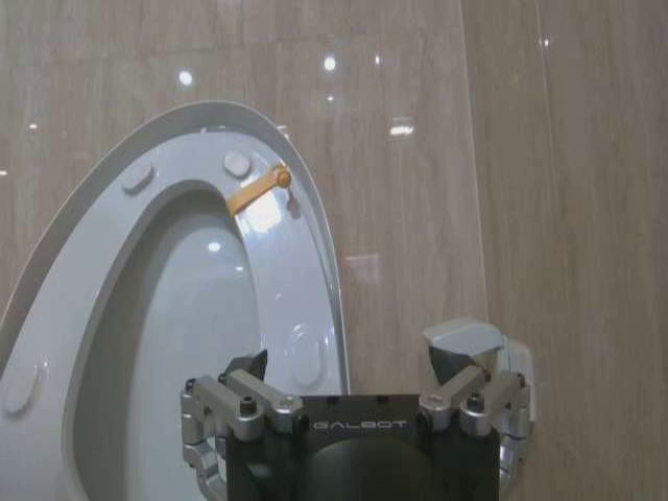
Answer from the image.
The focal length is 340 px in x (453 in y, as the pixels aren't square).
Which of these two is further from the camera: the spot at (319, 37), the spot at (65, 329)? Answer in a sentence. I'd go with the spot at (319, 37).
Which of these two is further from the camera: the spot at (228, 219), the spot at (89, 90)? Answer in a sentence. I'd go with the spot at (89, 90).
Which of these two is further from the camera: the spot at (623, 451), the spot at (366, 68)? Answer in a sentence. I'd go with the spot at (366, 68).
